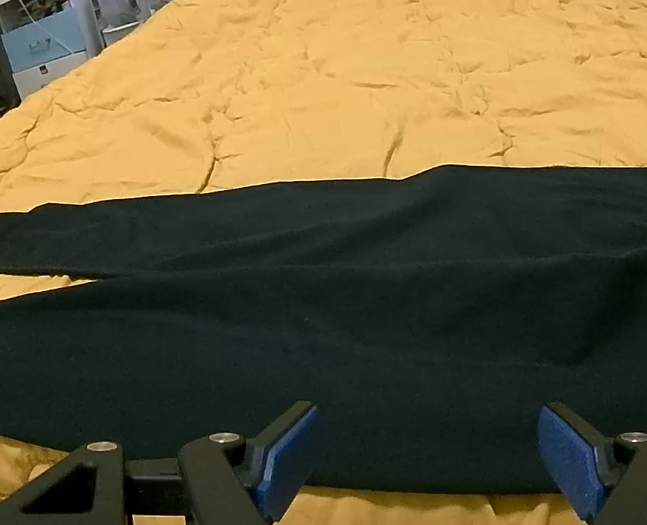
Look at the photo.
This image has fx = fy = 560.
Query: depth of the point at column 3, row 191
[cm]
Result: Roughly 67.5 centimetres
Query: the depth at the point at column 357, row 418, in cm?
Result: Roughly 30.0 centimetres
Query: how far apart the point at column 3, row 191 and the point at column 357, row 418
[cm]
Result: Roughly 61.8 centimetres
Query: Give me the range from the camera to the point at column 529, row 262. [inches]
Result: Roughly 13.8 inches
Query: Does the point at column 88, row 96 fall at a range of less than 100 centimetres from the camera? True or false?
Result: True
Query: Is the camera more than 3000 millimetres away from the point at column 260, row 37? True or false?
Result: False
